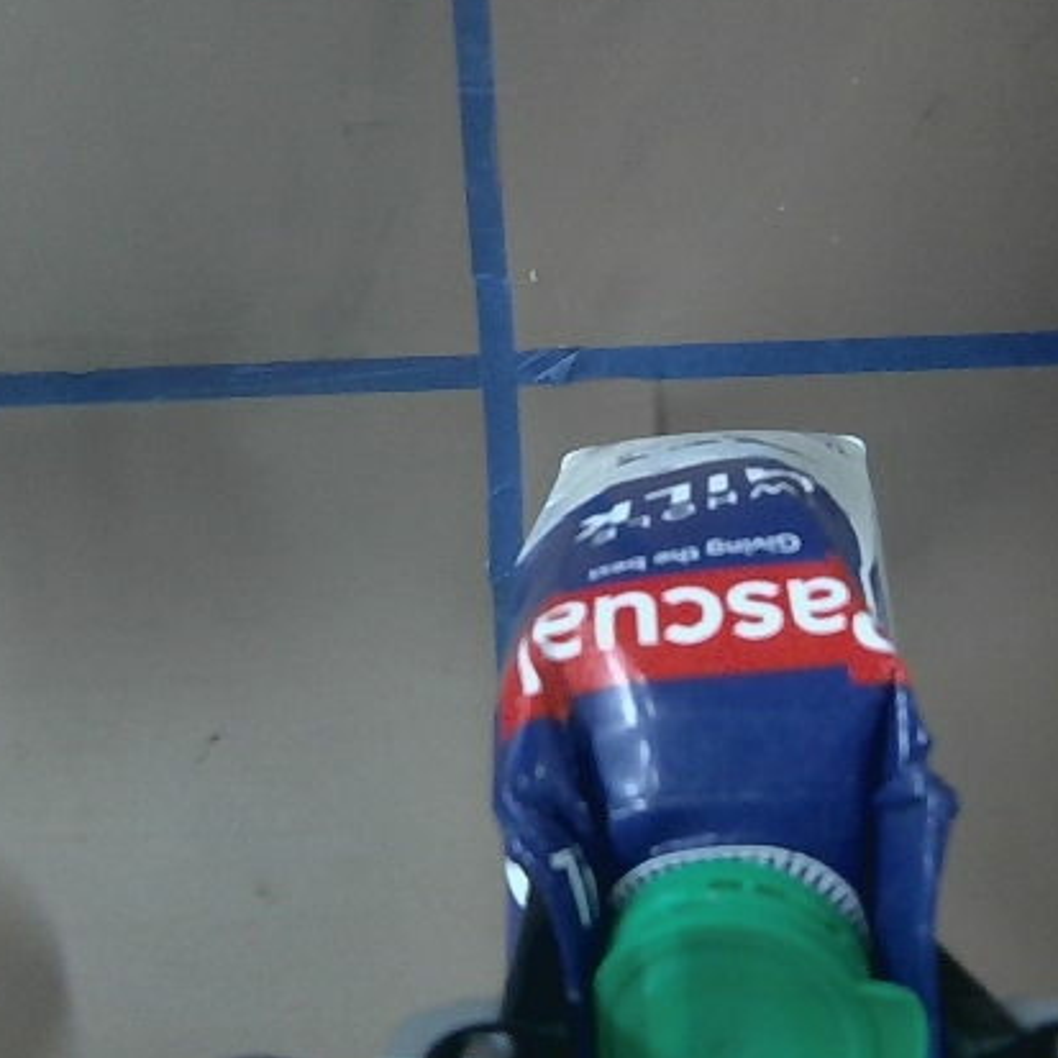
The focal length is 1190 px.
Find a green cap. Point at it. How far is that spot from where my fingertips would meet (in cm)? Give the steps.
Where the fingertips would meet: at (713, 946), depth ≈ 16.0 cm
Green cap: at (741, 1008), depth ≈ 12.3 cm
Forward = object depth - fingertip depth = 12.3 - 16.0 = -3.7 cm
Right of the fingertips ≈ 0.0 cm
Down from the fingertips ≈ -0.7 cm
Straight-line distance = sqrt(forward^2 + right^2 + down^2) = sqrt((-3.7)^2 + 0.0^2 + (-0.7)^2) = 3.8 cm
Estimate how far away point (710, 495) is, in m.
0.167
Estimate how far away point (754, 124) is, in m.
0.324
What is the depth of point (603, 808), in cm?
14.0
